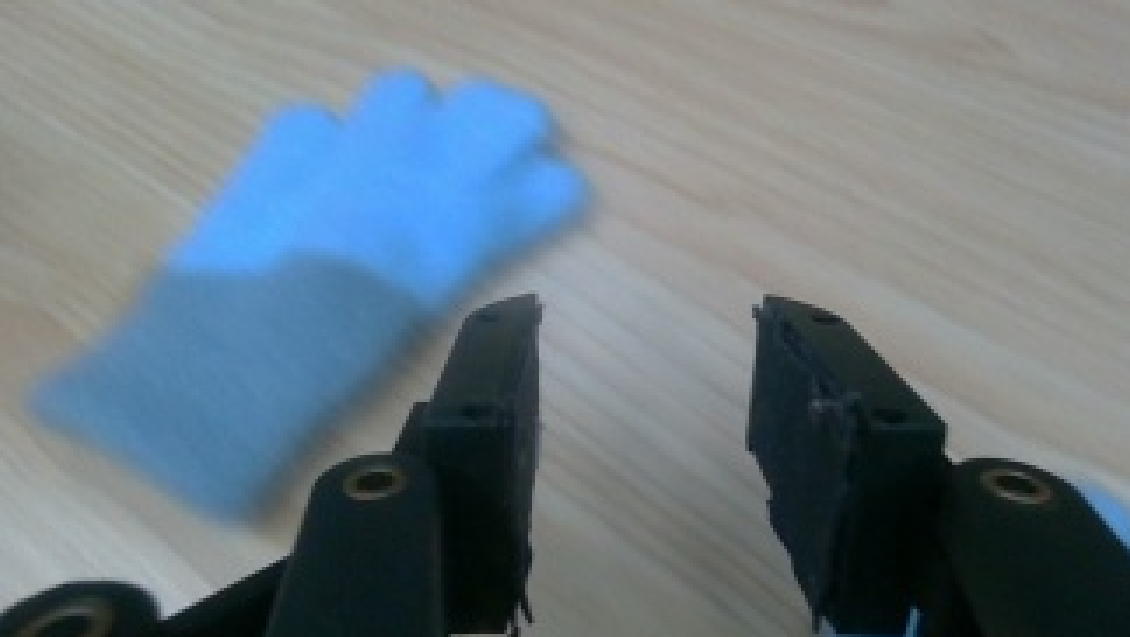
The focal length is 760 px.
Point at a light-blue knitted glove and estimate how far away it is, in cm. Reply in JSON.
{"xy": [376, 208], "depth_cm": 18.9}
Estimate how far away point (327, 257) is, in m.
0.181
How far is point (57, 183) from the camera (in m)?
0.207
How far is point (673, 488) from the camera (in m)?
0.162
